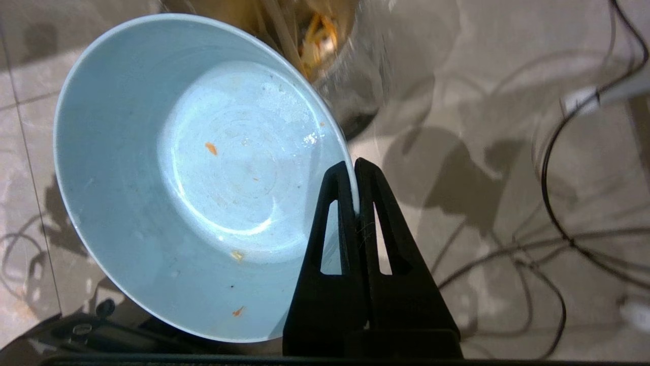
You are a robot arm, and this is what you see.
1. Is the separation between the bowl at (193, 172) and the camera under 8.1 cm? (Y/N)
N
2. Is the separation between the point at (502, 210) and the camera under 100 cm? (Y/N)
Y
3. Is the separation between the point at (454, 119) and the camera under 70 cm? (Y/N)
Y
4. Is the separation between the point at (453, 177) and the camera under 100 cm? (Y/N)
Y
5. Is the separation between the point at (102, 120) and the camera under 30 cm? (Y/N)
Y
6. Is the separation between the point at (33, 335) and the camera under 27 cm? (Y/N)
N
